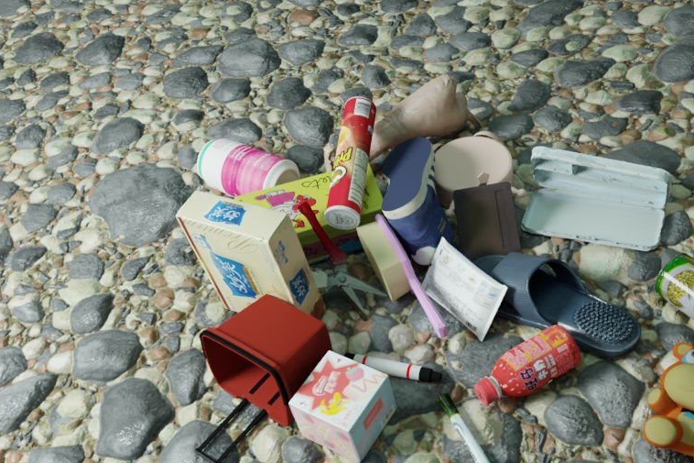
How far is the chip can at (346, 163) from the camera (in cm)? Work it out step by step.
Opposite edges: (360, 96), (340, 229)
Real span across the view ~ 20.1 cm
Span in pixels = sqrt((360 - 340)**2 + (229 - 96)**2) = 134 px
Focal length ~ 840 px
Distance from the camera = focal length * real span / span in pixels = 840 * 20.1 / 134 = 126.0 cm
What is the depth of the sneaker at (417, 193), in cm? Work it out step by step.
Opposite edges: (399, 145), (428, 265)
Real span across the view ~ 18.7 cm
Span in pixels = sqrt((428 - 399)**2 + (265 - 145)**2) = 123 px
Distance from the camera = focal length * real span / span in pixels = 840 * 18.7 / 123 = 127.7 cm
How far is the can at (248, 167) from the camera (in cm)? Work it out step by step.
Opposite edges: (203, 146), (299, 178)
Real span across the view ~ 16.6 cm
Span in pixels = sqrt((299 - 203)**2 + (178 - 146)**2) = 101 px
Distance from the camera = focal length * real span / span in pixels = 840 * 16.6 / 101 = 138.1 cm
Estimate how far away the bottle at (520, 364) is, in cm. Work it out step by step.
Opposite edges: (476, 396), (574, 339)
Real span across the view ~ 14.4 cm
Span in pixels = sqrt((574 - 476)**2 + (396 - 339)**2) = 113 px
Distance from the camera = focal length * real span / span in pixels = 840 * 14.4 / 113 = 107.0 cm
